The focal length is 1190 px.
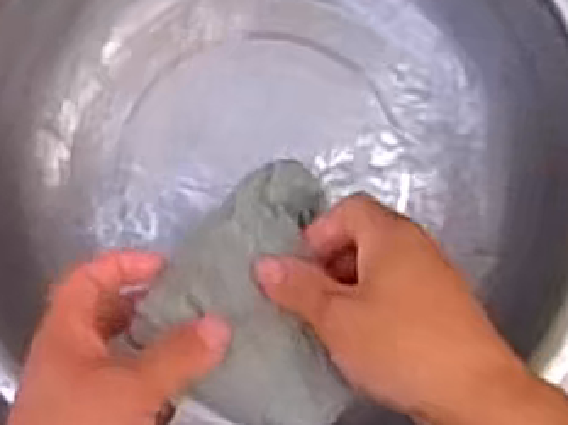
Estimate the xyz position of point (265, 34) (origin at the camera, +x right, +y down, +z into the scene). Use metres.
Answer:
(-0.013, -0.116, 0.776)

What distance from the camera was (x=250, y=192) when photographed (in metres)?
0.562

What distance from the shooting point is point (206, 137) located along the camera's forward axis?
77.9 centimetres

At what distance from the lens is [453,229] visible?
771 mm

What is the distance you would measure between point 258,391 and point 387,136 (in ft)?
0.993

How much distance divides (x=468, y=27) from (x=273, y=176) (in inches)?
9.47

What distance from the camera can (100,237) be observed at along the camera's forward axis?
767 millimetres

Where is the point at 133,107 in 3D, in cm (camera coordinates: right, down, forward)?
(-9.9, -6.9, 76.9)

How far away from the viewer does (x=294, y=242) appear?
1.804 ft

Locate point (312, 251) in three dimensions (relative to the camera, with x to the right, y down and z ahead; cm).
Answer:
(1.2, 1.7, 54.9)

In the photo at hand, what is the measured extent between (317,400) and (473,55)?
32.5 cm

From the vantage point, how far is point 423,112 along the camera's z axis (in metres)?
0.775

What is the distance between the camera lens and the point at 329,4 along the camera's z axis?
2.535 ft

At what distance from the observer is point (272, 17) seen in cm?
77.4

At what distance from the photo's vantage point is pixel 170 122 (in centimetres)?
77.5
